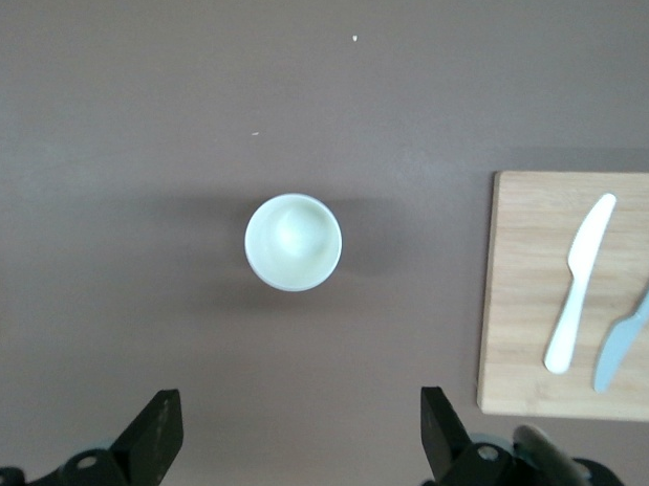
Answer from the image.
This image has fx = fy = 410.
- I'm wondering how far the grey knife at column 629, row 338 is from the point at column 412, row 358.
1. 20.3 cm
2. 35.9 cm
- 1
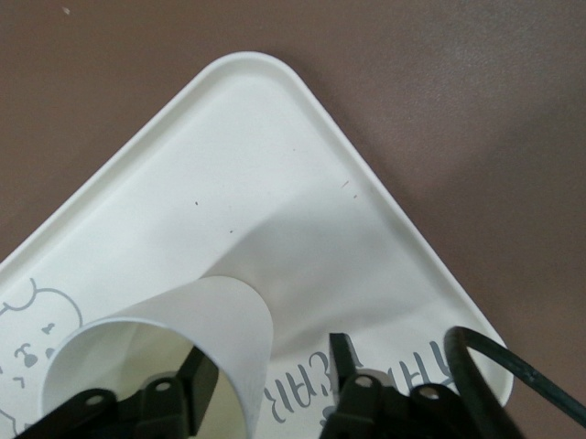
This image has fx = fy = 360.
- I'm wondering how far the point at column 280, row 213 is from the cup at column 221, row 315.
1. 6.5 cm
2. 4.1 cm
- 1
